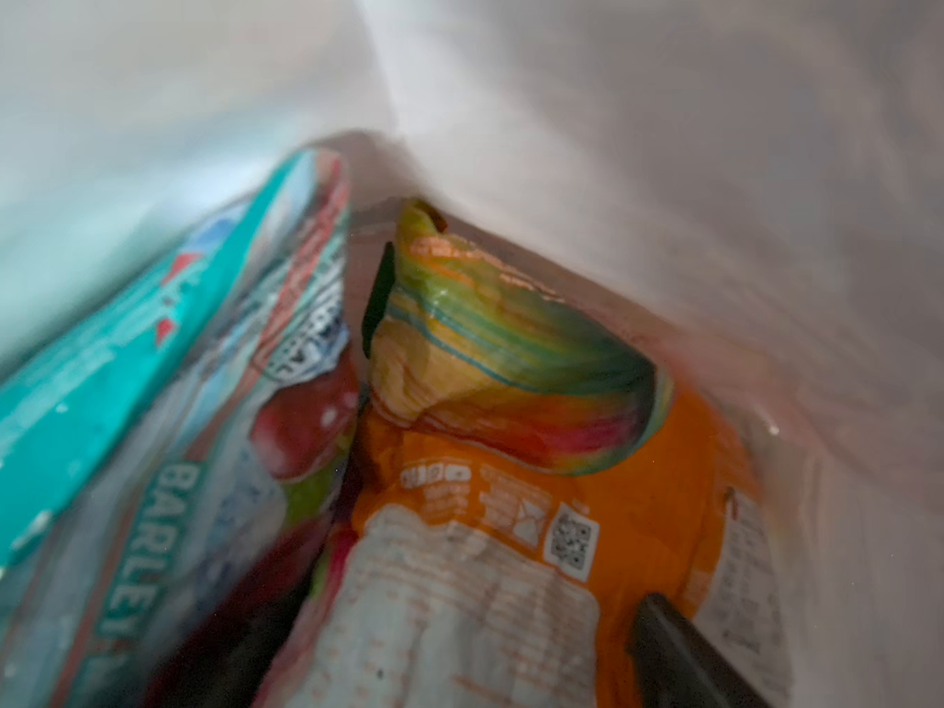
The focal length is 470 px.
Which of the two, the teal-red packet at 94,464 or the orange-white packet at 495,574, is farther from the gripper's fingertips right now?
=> the teal-red packet
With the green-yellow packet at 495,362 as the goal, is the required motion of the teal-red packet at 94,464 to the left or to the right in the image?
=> right
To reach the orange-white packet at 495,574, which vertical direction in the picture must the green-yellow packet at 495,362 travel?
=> down
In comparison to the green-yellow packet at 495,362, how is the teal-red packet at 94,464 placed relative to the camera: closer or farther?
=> closer
